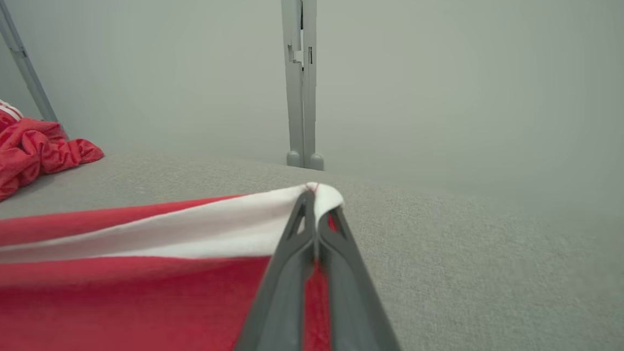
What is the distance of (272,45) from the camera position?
0.620 meters

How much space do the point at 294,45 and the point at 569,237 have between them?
0.578 metres

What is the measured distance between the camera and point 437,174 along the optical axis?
2.134ft

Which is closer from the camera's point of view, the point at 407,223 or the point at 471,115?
the point at 407,223

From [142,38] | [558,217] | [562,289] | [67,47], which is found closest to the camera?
[562,289]

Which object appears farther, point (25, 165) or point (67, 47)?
point (67, 47)

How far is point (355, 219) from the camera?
0.994 ft

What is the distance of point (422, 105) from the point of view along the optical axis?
1.919 feet

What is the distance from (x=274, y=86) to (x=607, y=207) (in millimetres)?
798

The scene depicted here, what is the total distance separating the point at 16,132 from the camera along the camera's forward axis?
1.171ft

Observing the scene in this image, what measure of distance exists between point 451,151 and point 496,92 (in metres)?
0.146

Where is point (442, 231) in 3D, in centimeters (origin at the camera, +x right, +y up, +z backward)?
(14.0, -6.0, -28.9)

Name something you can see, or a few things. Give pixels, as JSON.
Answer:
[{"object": "garment", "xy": [94, 308]}]

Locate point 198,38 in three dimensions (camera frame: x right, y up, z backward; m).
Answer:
(-0.285, 0.345, -0.664)

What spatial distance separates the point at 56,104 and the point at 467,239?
134.0cm

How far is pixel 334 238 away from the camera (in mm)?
80

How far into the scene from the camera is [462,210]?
323mm

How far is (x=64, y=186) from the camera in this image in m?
0.358
